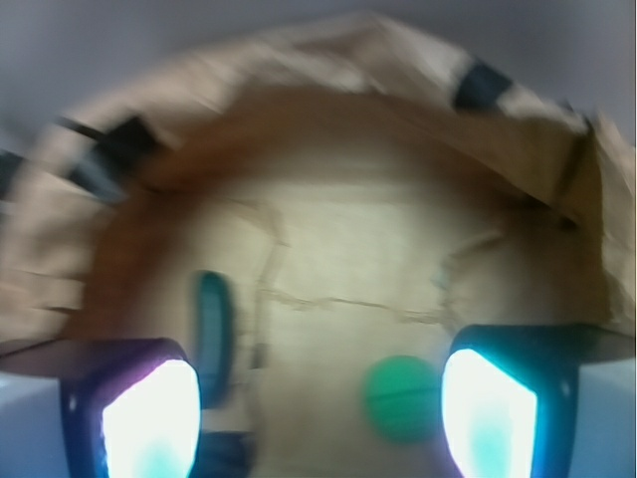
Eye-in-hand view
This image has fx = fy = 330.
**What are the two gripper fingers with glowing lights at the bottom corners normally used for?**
They are used to grasp and pick up objects.

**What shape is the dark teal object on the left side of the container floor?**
It is long and narrow with rounded ends.

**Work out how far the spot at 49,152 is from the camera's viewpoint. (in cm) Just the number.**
12

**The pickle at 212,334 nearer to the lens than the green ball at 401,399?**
No

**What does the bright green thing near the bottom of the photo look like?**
A ball

